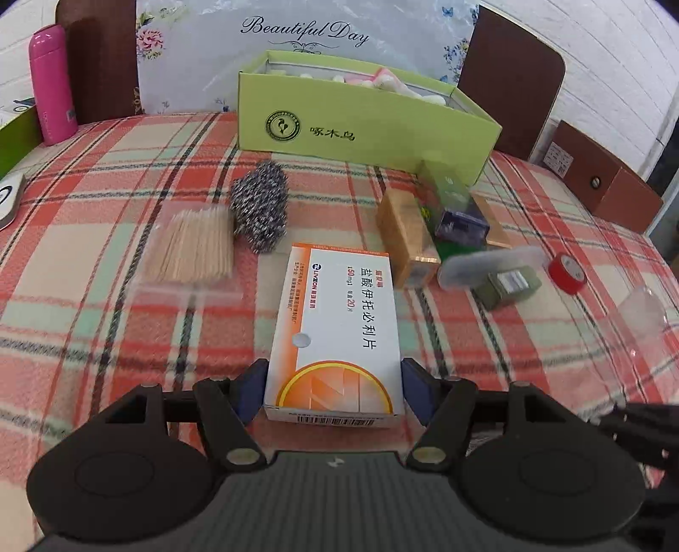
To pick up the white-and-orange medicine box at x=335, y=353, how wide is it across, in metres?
roughly 0.060 metres
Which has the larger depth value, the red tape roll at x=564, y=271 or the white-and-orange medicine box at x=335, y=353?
the red tape roll
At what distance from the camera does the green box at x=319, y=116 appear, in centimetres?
roughly 27.6 centimetres
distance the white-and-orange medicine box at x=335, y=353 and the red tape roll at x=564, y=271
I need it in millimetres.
roughly 266 millimetres
